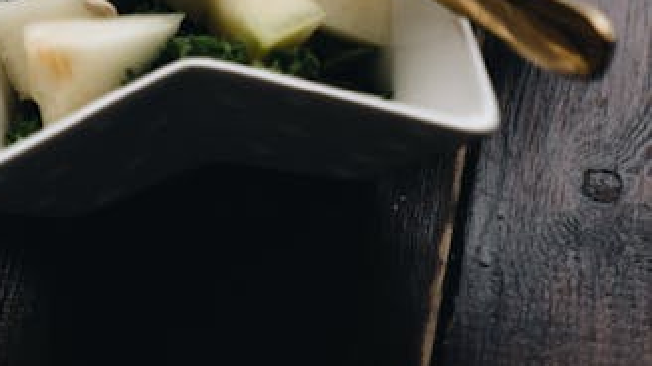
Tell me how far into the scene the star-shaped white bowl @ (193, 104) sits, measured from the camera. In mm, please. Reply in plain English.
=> About 627mm from the camera.
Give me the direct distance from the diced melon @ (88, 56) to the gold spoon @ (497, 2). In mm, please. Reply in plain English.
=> Just about 96mm.
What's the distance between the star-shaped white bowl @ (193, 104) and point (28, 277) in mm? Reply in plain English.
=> Around 79mm, point to point.
